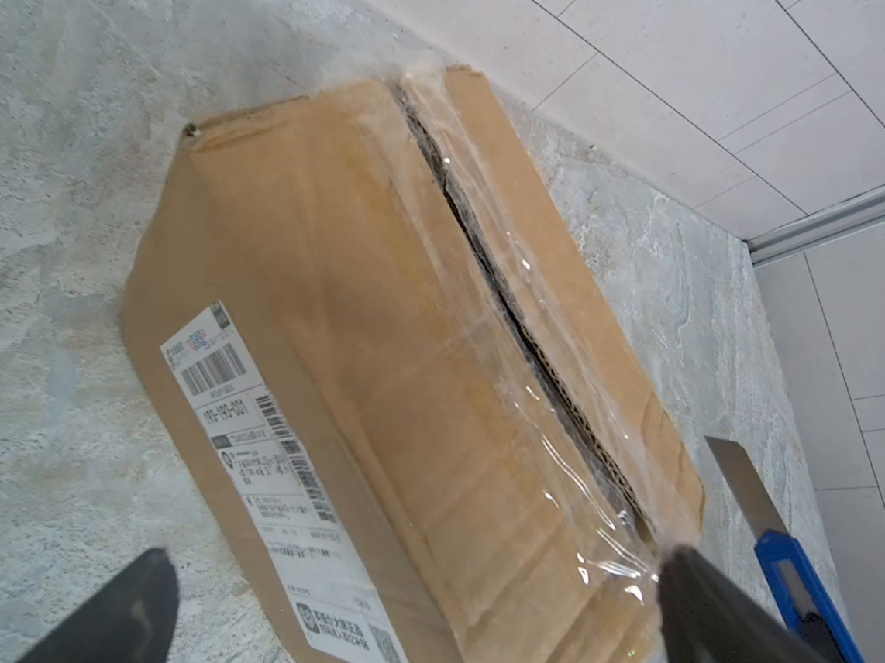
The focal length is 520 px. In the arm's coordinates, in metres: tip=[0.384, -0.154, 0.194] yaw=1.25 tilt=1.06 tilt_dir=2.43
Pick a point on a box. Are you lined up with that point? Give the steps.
Box: at (407, 403)
Where the gripper would land, going straight down: (172, 573)
Offset right in the picture ≈ 0.017 m
Offset up in the picture ≈ 0.037 m
Picture right, in the arm's axes = (cos(yaw), sin(yaw)) = (cos(1.25), sin(1.25)) = (0.315, 0.949)
Picture up, in the arm's axes = (-sin(yaw), cos(yaw)) = (-0.949, 0.315)
Move = offset right · picture right + offset up · picture up = 0.017 · (0.315, 0.949) + 0.037 · (-0.949, 0.315) = (-0.030, 0.028) m
New position = tip + move = (0.384, -0.154) + (-0.030, 0.028) = (0.354, -0.126) m
Length of the move = √((-0.030)² + 0.028²) = 0.041 m
Lined up (within 0.02 m)? 0.041 ≥ 0.02, so no
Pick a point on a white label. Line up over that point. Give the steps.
White label: at (319, 568)
Where the gripper would land, going straight down: (172, 573)
Offset right in the picture ≈ 0.026 m
Offset up in the picture ≈ 0.001 m
Picture right, in the arm's axes = (cos(yaw), sin(yaw)) = (cos(1.25), sin(1.25)) = (0.315, 0.949)
Picture up, in the arm's axes = (-sin(yaw), cos(yaw)) = (-0.949, 0.315)
Move = offset right · picture right + offset up · picture up = 0.026 · (0.315, 0.949) + 0.001 · (-0.949, 0.315) = (0.007, 0.025) m
New position = tip + move = (0.384, -0.154) + (0.007, 0.025) = (0.391, -0.129) m
Length of the move = √(0.007² + 0.025²) = 0.026 m
Already lined up (within 0.02 m)? 0.026 ≥ 0.02, so no
